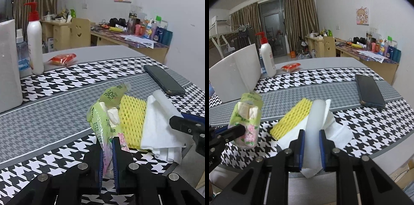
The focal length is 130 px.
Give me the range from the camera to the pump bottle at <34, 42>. 26 cm
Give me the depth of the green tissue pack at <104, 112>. 12 cm
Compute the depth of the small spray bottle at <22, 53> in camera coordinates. 32 cm
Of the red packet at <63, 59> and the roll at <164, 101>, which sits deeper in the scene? the red packet
